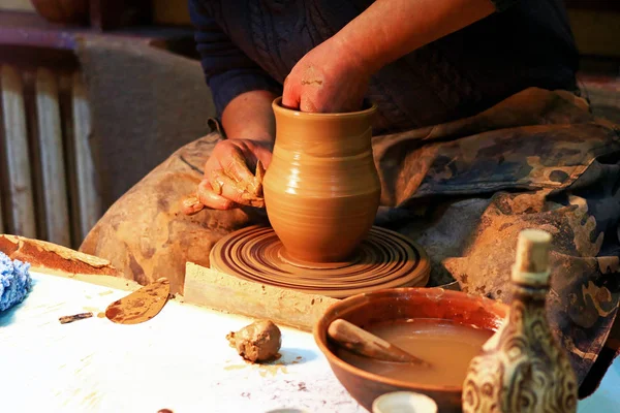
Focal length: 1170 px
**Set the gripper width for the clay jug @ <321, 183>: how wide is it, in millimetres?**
155 millimetres

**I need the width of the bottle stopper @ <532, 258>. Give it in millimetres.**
29 millimetres

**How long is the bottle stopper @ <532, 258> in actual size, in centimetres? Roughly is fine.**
5 centimetres

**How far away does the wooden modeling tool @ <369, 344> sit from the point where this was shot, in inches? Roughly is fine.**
49 inches

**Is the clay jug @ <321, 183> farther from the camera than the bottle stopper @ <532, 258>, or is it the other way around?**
the clay jug

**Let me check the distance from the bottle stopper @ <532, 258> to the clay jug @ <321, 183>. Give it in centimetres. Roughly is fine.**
50 centimetres

